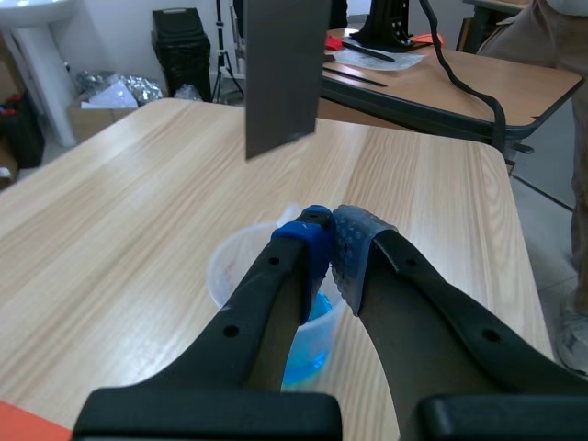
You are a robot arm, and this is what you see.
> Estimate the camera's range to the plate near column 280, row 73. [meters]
0.132m
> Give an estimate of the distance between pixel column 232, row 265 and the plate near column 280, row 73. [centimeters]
14.6cm
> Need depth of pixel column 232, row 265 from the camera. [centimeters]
24.7cm
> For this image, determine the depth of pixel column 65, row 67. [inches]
79.4in
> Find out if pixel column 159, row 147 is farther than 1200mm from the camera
No
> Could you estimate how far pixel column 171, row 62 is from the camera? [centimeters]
206.6cm
